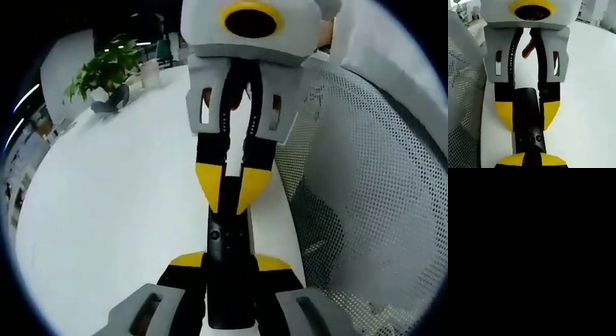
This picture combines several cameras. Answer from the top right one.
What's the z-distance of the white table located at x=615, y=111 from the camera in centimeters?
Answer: 18.6 centimetres
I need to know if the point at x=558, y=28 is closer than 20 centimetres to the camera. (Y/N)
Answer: Y
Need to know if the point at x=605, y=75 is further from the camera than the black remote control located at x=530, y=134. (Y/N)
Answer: Y
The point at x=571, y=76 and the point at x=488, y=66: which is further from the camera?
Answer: the point at x=571, y=76
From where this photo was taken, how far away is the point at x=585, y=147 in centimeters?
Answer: 13.9 centimetres
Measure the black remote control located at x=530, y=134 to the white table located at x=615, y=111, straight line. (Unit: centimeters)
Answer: 18.8 centimetres
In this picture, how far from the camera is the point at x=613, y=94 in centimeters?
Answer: 21.9 centimetres
